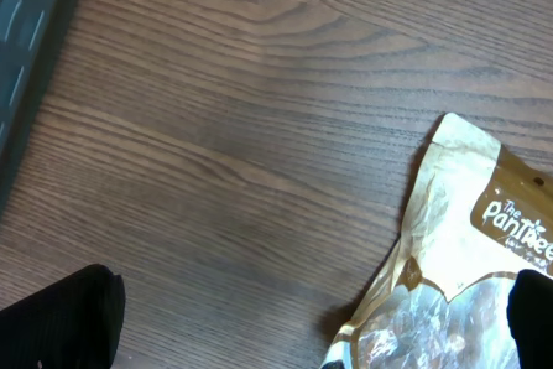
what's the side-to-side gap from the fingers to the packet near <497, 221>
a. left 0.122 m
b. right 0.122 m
b. right 0.122 m
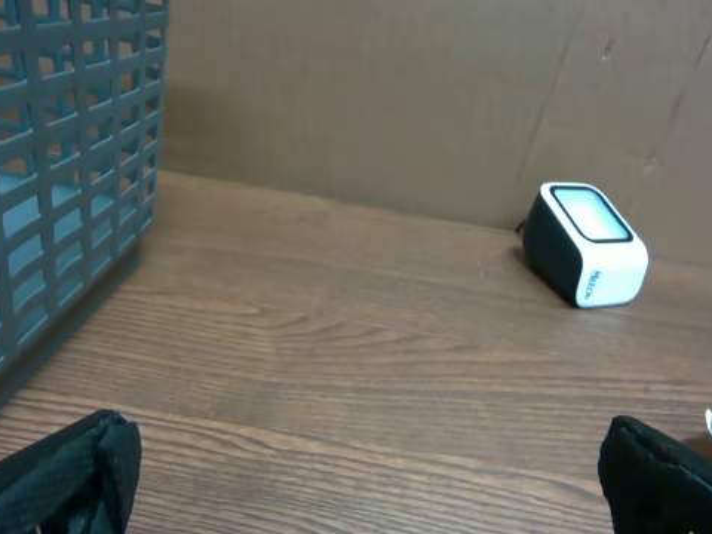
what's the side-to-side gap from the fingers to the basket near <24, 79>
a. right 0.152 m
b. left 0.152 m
b. left 0.152 m
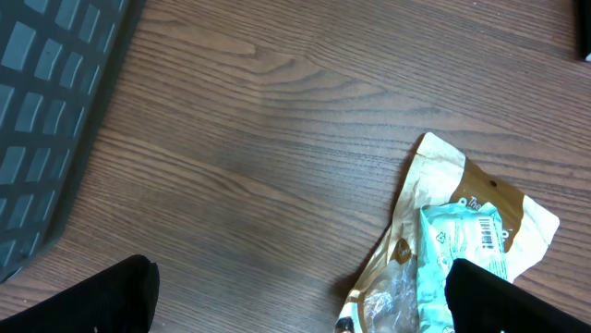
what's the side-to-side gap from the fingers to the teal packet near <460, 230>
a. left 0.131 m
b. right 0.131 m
b. right 0.131 m
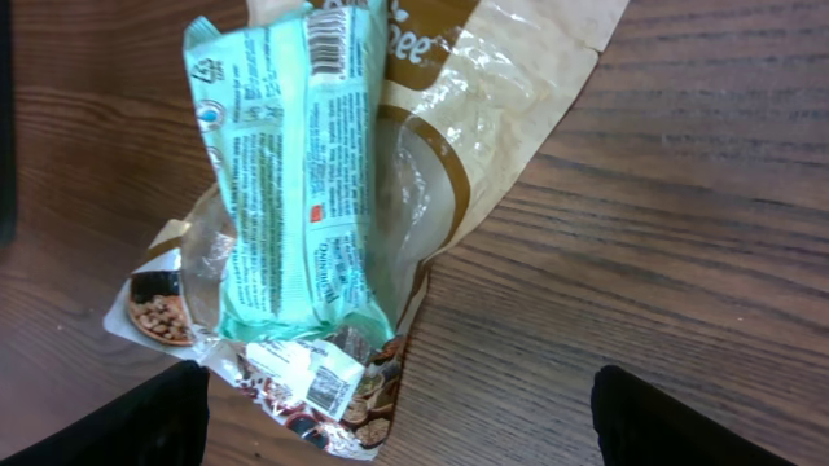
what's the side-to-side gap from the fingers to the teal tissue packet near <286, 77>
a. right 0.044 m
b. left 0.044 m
b. left 0.044 m
